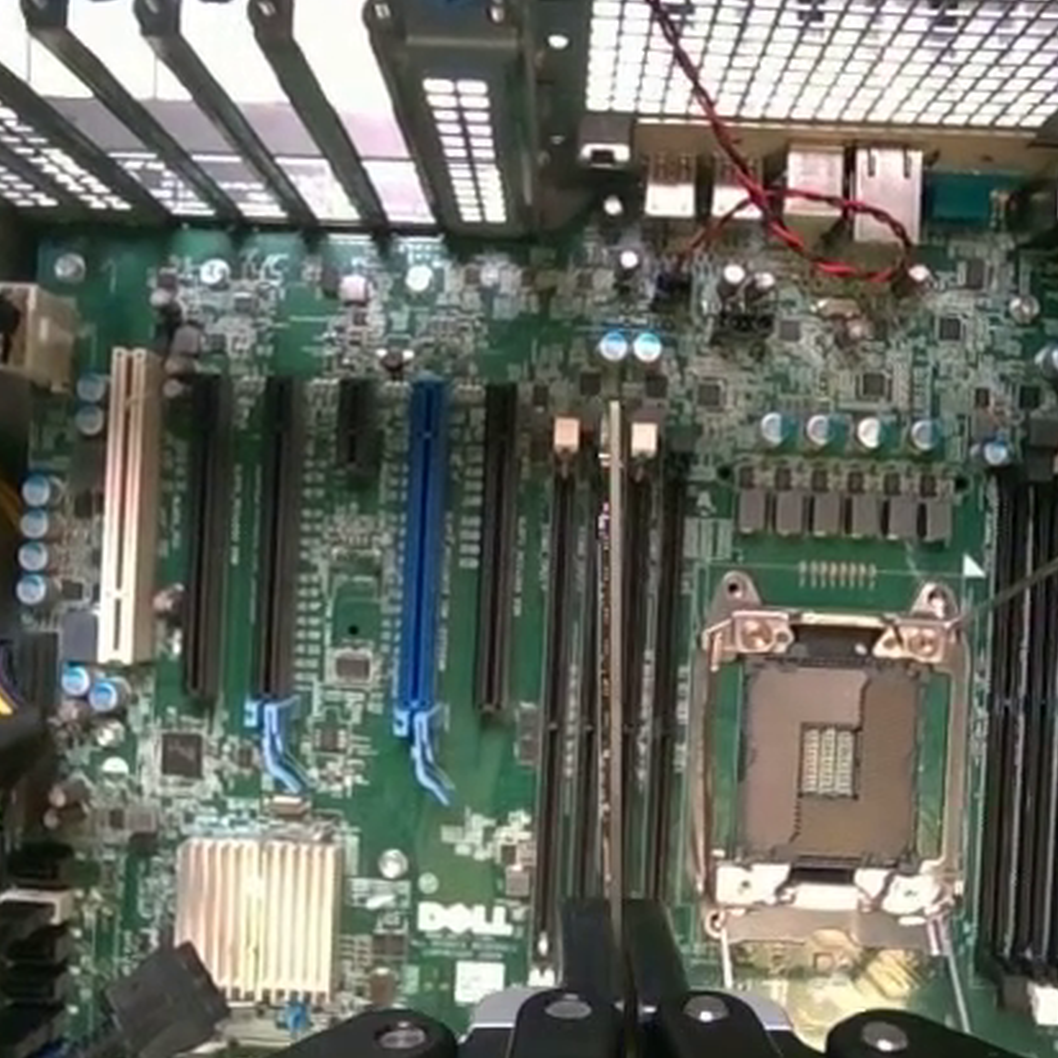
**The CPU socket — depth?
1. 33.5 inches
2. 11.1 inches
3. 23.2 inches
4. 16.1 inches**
2.

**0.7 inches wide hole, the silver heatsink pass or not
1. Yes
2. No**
2.

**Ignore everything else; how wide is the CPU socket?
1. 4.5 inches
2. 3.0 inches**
2.

